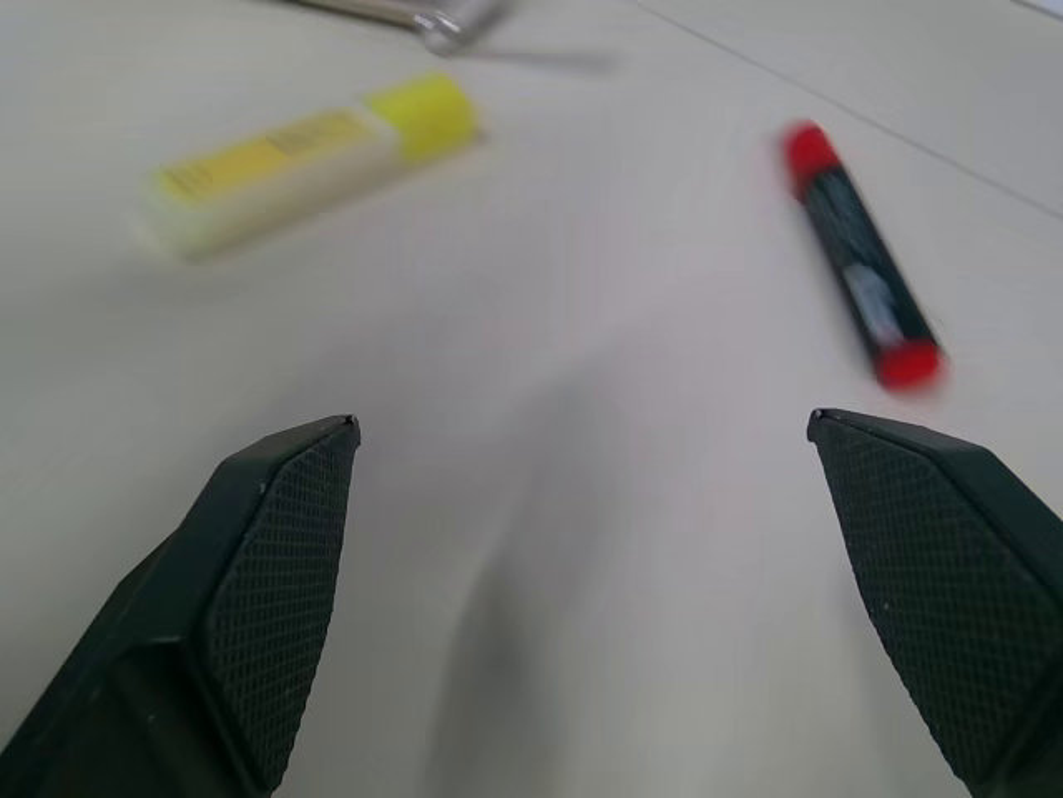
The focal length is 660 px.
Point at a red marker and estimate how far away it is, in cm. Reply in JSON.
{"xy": [902, 348], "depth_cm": 19.0}
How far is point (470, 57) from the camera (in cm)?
25.7
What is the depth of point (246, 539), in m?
0.064
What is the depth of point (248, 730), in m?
0.062
